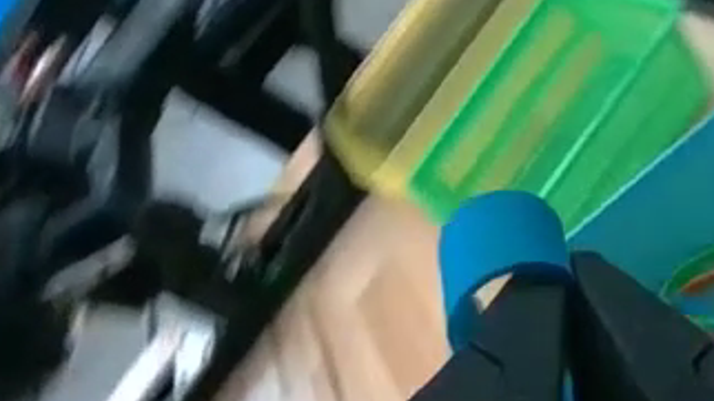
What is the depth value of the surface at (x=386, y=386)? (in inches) 17.1in
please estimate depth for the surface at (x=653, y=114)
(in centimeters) 31.3cm
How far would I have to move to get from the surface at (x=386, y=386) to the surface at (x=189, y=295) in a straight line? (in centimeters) 21.3cm
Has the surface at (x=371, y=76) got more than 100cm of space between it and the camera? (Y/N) N
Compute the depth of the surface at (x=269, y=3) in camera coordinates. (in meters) 0.852m
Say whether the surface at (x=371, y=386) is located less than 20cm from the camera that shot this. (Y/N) N
